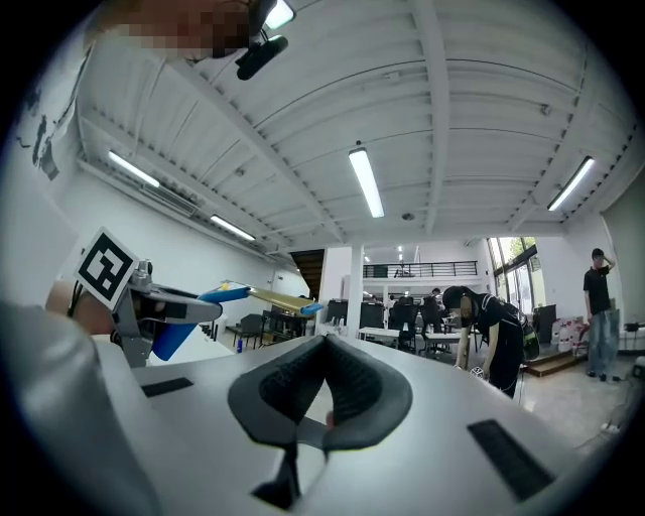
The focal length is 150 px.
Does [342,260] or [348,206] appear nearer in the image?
[348,206]

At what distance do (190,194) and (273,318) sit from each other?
3.85m

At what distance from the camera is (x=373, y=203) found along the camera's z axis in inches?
83.24

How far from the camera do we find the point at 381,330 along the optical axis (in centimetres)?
285.5

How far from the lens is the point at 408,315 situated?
2.81 metres

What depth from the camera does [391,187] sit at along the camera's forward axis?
7.330 feet

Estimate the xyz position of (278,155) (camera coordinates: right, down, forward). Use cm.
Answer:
(-66.1, -146.6, 188.2)

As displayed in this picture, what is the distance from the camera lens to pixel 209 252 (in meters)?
4.01

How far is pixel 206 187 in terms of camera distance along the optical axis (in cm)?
251.3

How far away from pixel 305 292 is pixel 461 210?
18.347 feet

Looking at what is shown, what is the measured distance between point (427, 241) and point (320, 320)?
322.9cm

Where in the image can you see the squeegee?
[264, 295]

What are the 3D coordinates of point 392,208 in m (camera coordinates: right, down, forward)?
(1.282, -0.964, 2.691)

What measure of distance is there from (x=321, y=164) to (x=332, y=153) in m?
0.24

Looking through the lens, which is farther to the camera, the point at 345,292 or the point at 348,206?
the point at 345,292

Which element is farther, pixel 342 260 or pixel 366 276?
pixel 366 276

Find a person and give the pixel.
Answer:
(494, 324)

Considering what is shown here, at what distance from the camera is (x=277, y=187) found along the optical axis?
2.55 meters

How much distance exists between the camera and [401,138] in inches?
56.34
